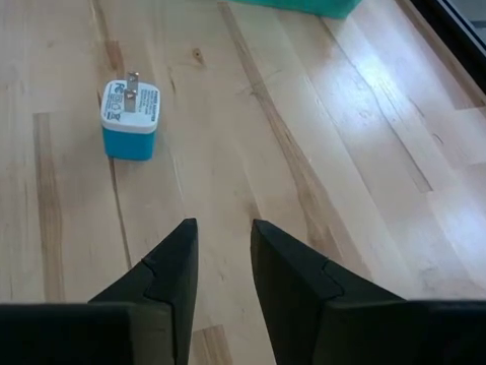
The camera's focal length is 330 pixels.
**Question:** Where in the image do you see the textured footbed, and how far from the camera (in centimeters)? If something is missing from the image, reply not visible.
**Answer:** not visible

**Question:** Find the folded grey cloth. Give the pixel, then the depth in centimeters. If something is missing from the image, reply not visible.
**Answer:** not visible

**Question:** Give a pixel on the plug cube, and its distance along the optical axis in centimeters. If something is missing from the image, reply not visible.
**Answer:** [130, 120], 18.5 centimeters

